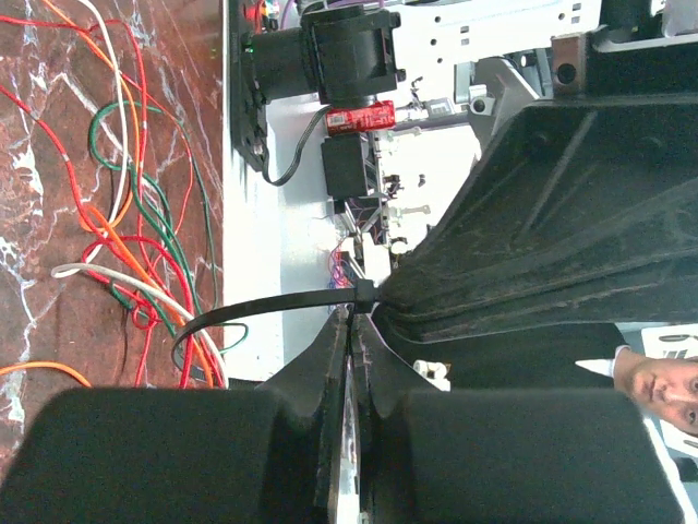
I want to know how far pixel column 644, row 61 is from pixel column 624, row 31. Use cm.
34.2 cm
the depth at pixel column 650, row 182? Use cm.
10.3 cm
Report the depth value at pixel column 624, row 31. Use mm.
381 mm
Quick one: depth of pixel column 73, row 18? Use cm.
20.2 cm
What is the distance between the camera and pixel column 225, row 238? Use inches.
13.6 in
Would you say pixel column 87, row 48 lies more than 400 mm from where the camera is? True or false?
False
